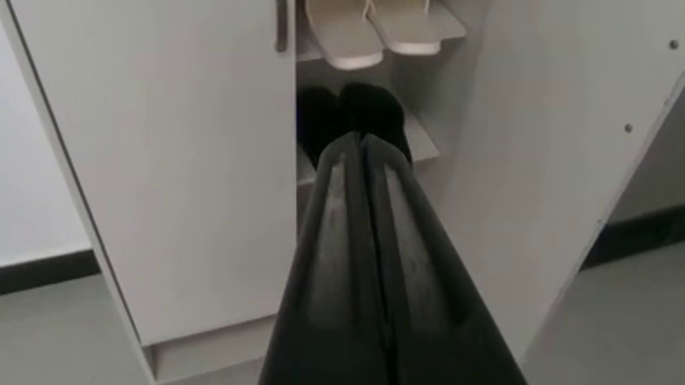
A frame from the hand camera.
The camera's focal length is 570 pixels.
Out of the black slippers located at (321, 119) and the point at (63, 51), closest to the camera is the point at (63, 51).
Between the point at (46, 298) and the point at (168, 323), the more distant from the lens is the point at (46, 298).
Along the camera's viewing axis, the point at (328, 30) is 74.3 centimeters out.
